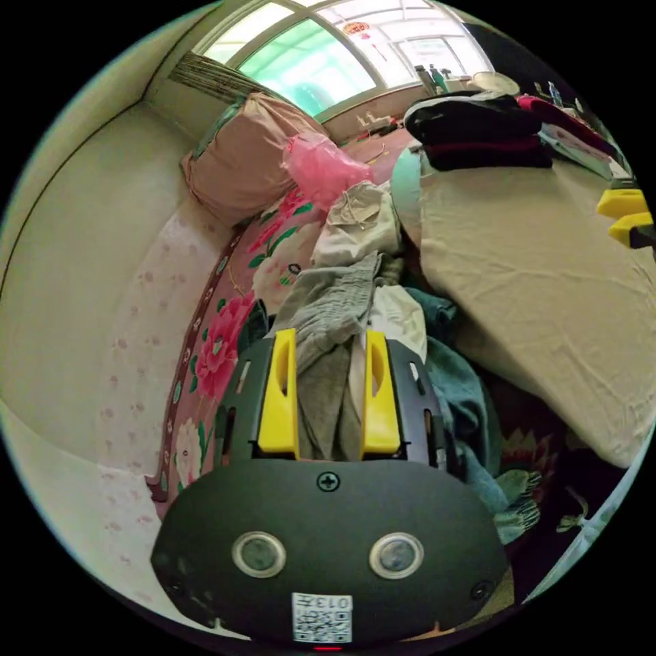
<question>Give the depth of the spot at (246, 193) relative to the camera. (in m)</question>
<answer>1.726 m</answer>
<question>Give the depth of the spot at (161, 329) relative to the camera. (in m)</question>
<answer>1.600 m</answer>
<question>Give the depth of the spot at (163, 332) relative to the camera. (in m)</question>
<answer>1.620 m</answer>
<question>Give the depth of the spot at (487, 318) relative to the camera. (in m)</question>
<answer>0.275 m</answer>
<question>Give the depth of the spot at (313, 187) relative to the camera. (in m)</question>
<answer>0.841 m</answer>
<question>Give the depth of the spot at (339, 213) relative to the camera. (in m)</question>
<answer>0.747 m</answer>
